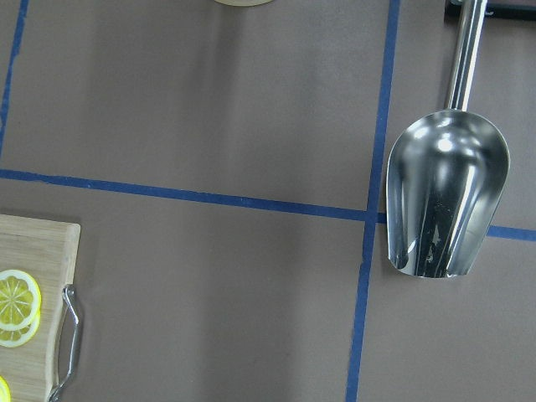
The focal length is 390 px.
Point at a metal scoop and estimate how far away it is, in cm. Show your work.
Pixel: (449, 161)
Opposite edges: (411, 125), (508, 158)
Size in the image = sqrt((508 - 411)^2 + (158 - 125)^2) = 102 px
Actual size: about 8.2 cm
Depth = focal length * actual size / size in the image = 390 * 8.2 / 102 = 31.4 cm
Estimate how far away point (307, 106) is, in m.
0.384
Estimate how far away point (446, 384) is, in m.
0.350
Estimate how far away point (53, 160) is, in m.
0.411
